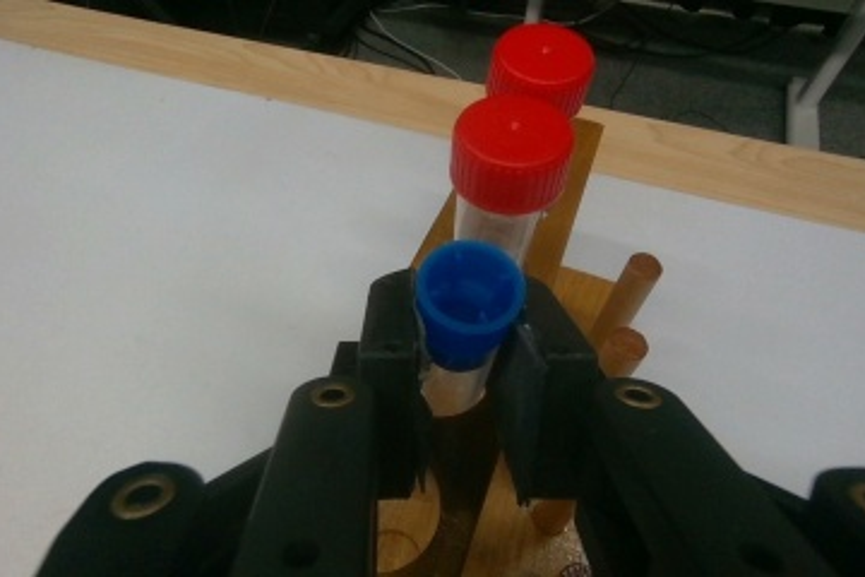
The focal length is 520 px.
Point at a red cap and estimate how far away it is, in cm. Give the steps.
Pixel: (510, 131)
Endpoints: (451, 143), (567, 166)
Size in pixels = sqrt((567 - 451)**2 + (166 - 143)**2) = 118 px
Physical size ~ 1.9 cm
Distance from the camera = focal length * physical size / size in pixels = 520 * 1.9 / 118 = 8.4 cm
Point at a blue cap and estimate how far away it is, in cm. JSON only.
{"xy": [472, 289], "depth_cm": 7.3}
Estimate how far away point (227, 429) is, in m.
0.20
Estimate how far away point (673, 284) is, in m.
0.24
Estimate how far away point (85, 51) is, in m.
0.41
